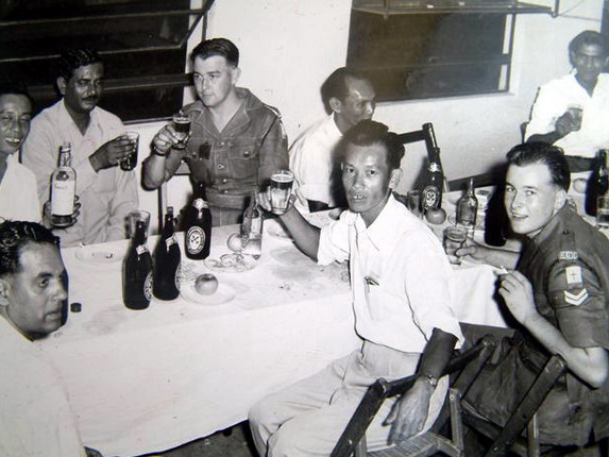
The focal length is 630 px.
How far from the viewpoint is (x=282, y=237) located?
10.0 feet

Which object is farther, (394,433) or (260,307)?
(260,307)

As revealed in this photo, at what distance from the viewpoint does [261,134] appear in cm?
382

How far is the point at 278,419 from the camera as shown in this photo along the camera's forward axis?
2.39 meters

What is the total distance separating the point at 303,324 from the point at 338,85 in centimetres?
201

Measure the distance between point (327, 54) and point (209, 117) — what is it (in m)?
1.69

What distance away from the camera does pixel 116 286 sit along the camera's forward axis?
2482mm

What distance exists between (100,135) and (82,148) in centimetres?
14

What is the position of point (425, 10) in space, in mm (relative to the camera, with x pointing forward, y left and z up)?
(5359, -1030, 1856)

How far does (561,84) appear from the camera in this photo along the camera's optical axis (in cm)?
570

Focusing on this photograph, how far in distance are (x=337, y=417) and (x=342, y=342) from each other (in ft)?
1.44

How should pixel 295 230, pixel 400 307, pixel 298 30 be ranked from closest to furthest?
pixel 400 307, pixel 295 230, pixel 298 30

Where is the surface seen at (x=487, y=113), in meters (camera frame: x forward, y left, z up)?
(6.36, -1.84, 1.16)

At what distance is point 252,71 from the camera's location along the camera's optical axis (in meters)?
4.79

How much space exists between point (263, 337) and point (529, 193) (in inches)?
46.1

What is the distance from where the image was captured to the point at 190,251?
109 inches

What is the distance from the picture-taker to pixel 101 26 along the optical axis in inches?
189

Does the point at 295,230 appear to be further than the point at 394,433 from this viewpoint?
Yes

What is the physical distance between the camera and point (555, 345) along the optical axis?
7.29 ft

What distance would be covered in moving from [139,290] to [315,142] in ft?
6.39

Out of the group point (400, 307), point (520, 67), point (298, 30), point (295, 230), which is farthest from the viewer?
point (520, 67)

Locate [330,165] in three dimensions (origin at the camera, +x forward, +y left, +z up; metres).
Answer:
(4.07, -0.16, 0.41)

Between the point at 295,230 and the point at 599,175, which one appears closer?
the point at 295,230
